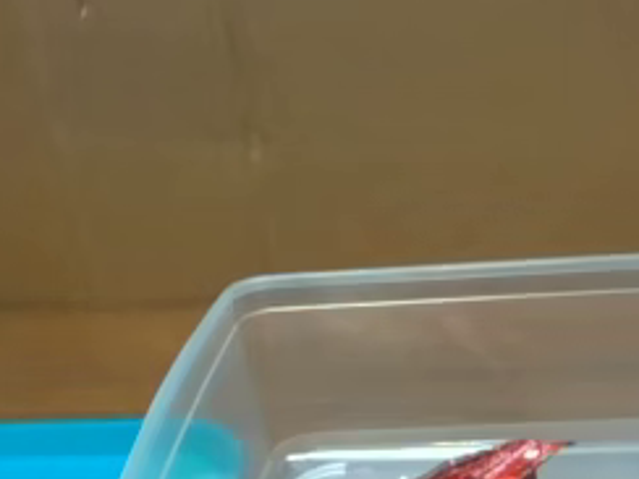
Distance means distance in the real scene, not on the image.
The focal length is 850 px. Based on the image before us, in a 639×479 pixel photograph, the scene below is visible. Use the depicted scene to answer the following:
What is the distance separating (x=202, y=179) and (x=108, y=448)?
0.747 ft

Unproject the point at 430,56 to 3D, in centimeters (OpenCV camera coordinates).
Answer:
(7.4, -11.9, 57.0)

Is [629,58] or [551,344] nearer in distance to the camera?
[551,344]

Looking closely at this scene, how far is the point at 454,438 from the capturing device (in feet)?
1.40

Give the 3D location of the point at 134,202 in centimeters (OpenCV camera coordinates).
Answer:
(-13.7, -2.6, 64.4)

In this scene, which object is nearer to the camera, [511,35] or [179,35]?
[511,35]

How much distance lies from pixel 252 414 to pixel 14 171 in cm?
34.0

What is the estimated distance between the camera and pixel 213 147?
0.62 m

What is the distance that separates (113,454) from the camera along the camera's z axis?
0.47 meters

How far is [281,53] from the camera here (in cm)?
58.6

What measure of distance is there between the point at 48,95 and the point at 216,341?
33.1 centimetres

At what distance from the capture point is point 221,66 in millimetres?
596

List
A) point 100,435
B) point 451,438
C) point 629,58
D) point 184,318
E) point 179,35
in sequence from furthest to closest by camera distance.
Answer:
point 184,318 > point 179,35 > point 629,58 > point 100,435 > point 451,438

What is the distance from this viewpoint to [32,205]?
65.8 cm

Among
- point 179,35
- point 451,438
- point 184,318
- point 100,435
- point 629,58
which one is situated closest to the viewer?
point 451,438

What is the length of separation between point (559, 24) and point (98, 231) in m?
0.36

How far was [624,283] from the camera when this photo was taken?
386mm

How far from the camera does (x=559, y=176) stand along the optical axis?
23.00 inches

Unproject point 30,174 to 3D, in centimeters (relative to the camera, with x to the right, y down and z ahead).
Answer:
(-21.5, -4.7, 64.9)

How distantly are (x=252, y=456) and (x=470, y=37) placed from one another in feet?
1.02

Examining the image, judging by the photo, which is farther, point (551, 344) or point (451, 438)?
point (451, 438)

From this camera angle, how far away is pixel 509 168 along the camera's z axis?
1.929 feet

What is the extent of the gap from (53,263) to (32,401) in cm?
15.5
